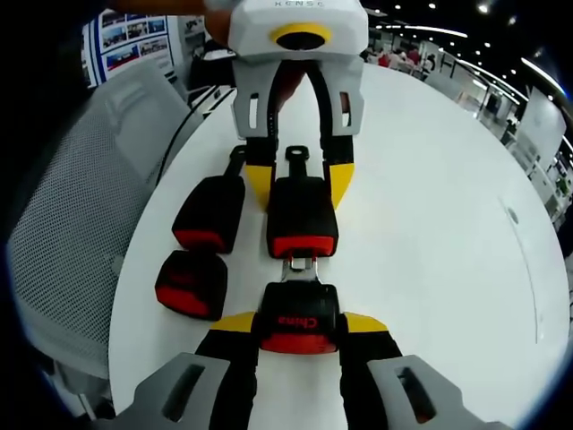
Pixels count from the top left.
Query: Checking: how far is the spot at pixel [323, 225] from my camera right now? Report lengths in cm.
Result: approximately 14 cm
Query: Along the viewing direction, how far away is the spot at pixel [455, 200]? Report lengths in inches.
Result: approximately 8 in
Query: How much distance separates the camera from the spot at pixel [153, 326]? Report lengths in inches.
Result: approximately 5 in
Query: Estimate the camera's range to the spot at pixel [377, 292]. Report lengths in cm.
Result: approximately 14 cm
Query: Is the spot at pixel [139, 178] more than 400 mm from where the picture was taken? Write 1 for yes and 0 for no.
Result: 0
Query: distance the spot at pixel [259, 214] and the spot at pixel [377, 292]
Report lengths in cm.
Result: approximately 13 cm
